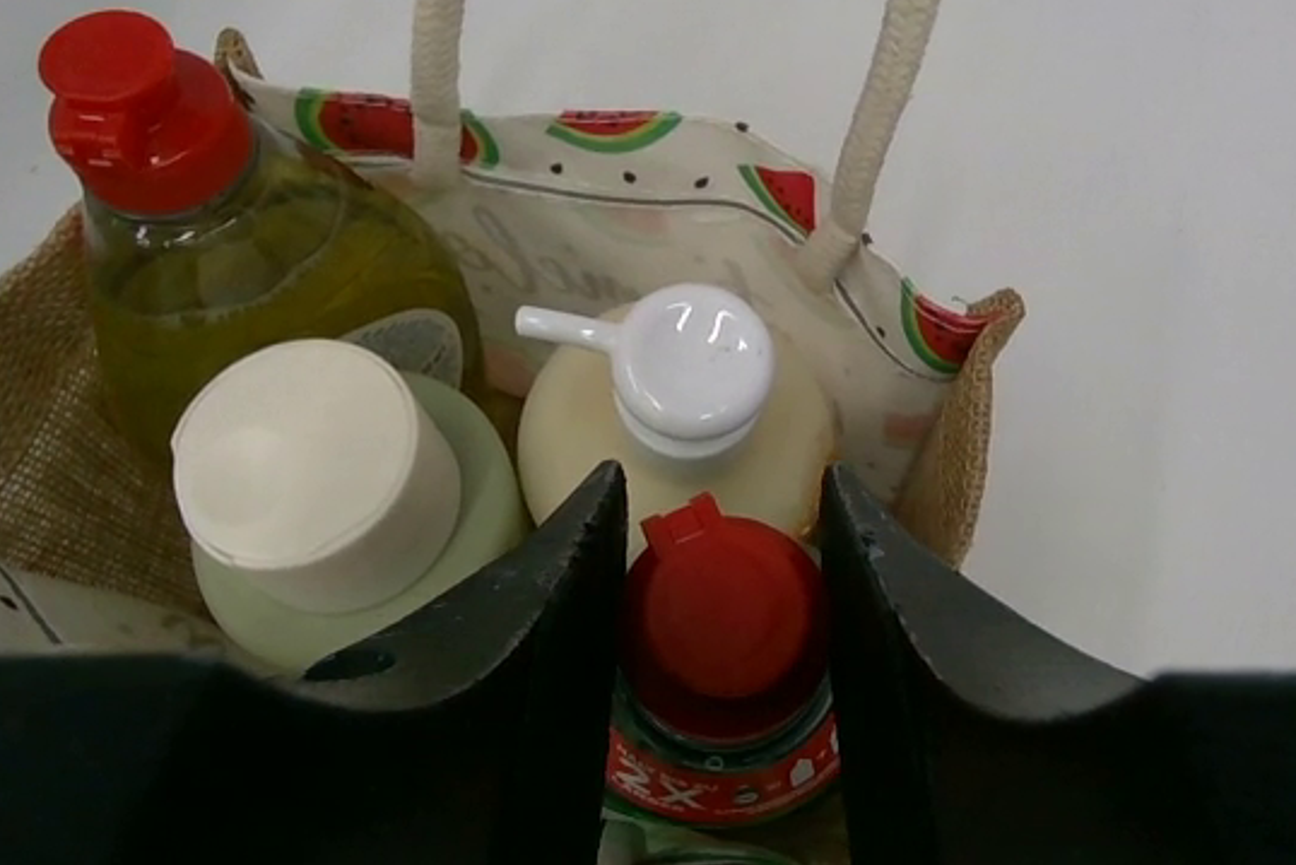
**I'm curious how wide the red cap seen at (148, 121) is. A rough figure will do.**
roughly 1 inch

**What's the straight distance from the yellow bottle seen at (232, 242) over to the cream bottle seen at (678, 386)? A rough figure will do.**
roughly 4 inches

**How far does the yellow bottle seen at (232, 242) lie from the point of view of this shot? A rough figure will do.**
Approximately 7 inches.

